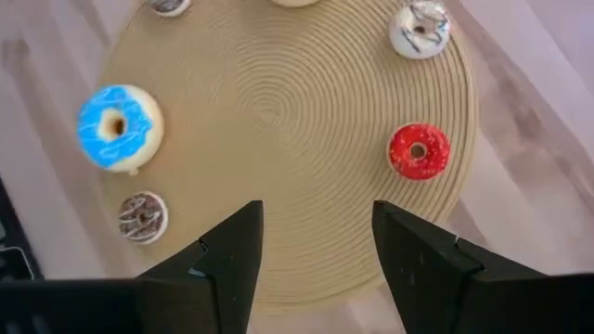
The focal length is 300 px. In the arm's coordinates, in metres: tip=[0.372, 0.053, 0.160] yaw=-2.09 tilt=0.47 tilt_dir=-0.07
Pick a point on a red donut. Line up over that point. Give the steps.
Red donut: at (419, 144)
Going straight down, the gripper lands at: (347, 197)
Gap right in the image ≈ 0.060 m
Gap up in the image ≈ 0.044 m
Image right, in the arm's axes = (cos(yaw), sin(yaw)) = (cos(-2.09), sin(-2.09)) = (-0.496, -0.868)
Image up, in the arm's axes = (-sin(yaw), cos(yaw)) = (0.868, -0.496)
Move = gap right × image right + gap up × image up = 0.060 × (-0.496, -0.868) + 0.044 × (0.868, -0.496) = (0.008, -0.074) m
Target = tip + move = (0.372, 0.053) + (0.008, -0.074) = (0.380, -0.021) m
Distance to move = √(0.008² + (-0.074)²) = 0.074 m
Lined up before the move (within 0.02 m)? 0.074 ≥ 0.02, so no
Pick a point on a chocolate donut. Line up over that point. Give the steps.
Chocolate donut: at (143, 210)
Going straight down, the gripper lands at: (347, 197)
Gap right in the image ≈ -0.187 m
Gap up in the image ≈ -0.013 m
Image right, in the arm's axes = (cos(yaw), sin(yaw)) = (cos(-2.09), sin(-2.09)) = (-0.496, -0.868)
Image up, in the arm's axes = (-sin(yaw), cos(yaw)) = (0.868, -0.496)
Move = gap right × image right + gap up × image up = -0.187 × (-0.496, -0.868) + (-0.013) × (0.868, -0.496) = (0.081, 0.169) m
Target = tip + move = (0.372, 0.053) + (0.081, 0.169) = (0.453, 0.222) m
Distance to move = √(0.081² + 0.169²) = 0.187 m
Lined up before the move (within 0.02 m)? 0.187 ≥ 0.02, so no
